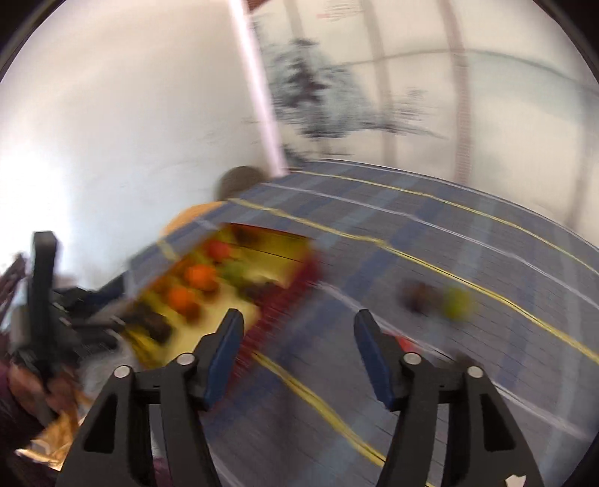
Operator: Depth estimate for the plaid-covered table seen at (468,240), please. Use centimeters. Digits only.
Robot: 28.6
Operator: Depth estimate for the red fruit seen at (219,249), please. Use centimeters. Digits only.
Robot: 34.6
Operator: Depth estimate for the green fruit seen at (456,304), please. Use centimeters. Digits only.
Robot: 18.4
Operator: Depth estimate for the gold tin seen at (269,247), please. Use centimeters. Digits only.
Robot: 34.1
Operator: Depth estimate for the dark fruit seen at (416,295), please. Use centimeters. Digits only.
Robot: 21.5
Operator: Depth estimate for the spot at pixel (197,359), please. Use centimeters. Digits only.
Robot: 7.2
